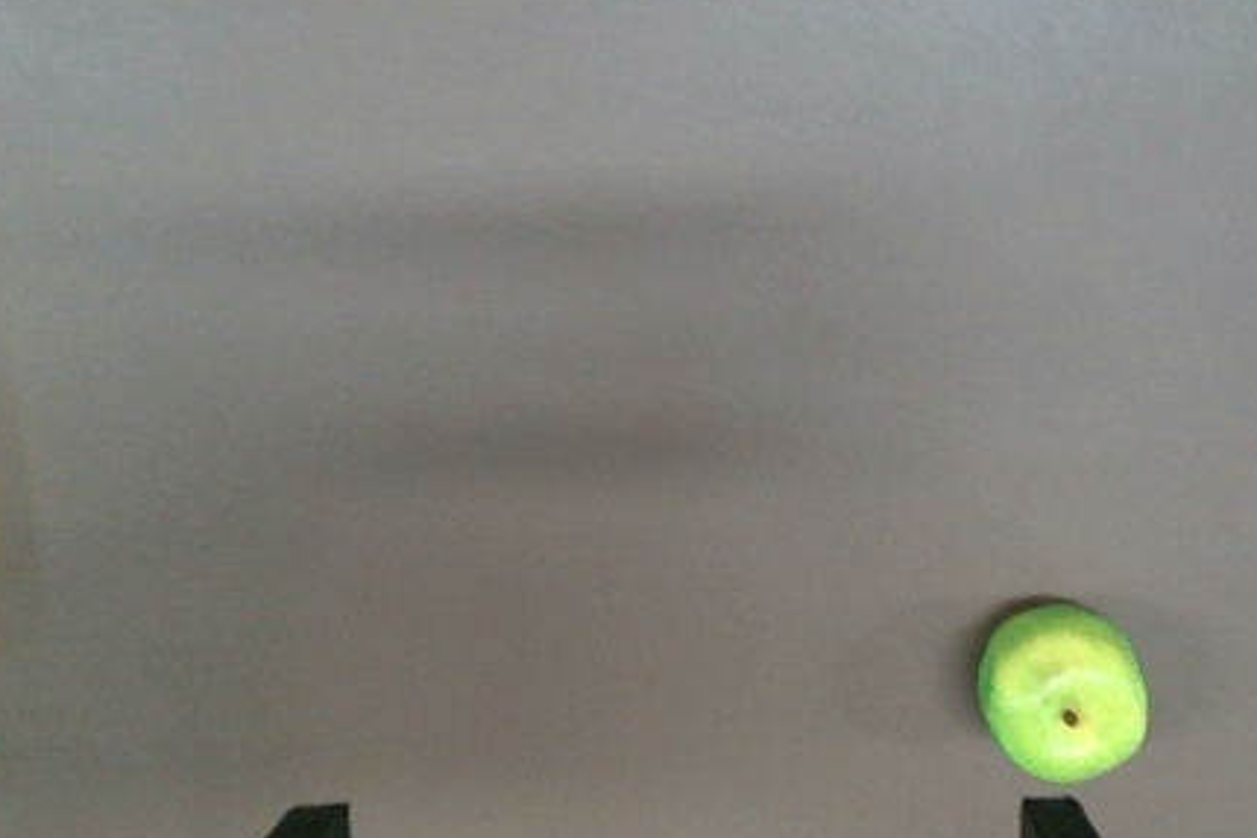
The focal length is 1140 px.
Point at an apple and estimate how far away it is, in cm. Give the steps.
Pixel: (1059, 675)
Edges: (1029, 607), (1096, 775)
Apparent size = √((1096 − 1029)² + (775 − 607)²) = 181 px
Real size ≈ 8.3 cm
Distance from the camera = focal length × real size / apparent size = 1140 × 8.3 / 181 = 52.3 cm
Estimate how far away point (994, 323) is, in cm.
53.7
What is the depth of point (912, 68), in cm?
50.5
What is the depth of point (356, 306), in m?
0.545
